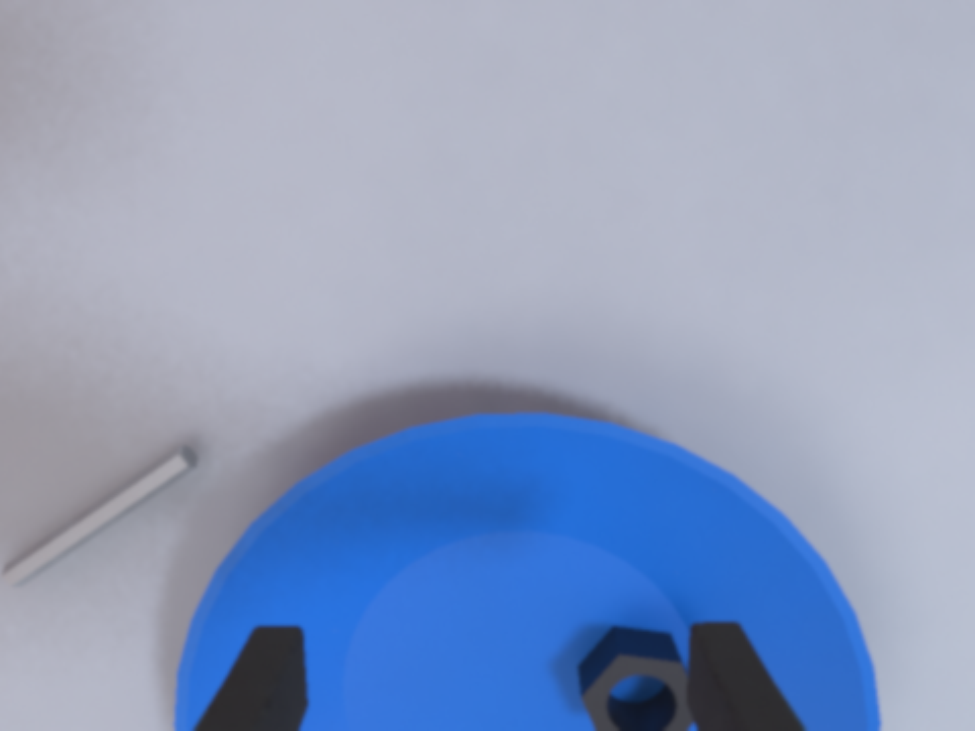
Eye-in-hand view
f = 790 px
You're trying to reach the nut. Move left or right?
right
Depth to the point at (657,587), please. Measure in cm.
20.0 cm
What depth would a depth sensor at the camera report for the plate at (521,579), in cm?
20.1 cm
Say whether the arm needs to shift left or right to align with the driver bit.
left
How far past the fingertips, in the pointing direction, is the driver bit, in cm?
6.5 cm
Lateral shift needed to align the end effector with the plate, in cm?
0.7 cm to the right
